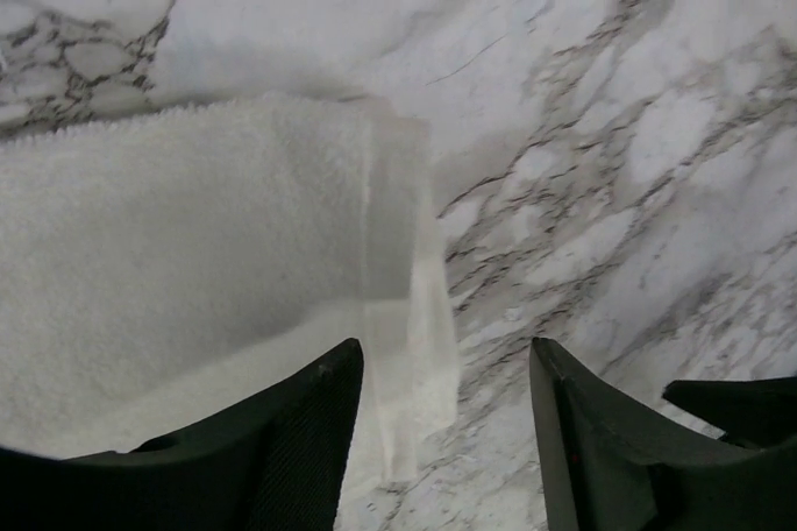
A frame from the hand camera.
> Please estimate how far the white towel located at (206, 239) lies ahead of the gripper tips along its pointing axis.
0.8 inches
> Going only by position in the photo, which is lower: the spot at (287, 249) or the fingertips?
the fingertips
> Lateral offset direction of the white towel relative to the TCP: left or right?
left
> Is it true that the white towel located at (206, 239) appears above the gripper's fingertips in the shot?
yes
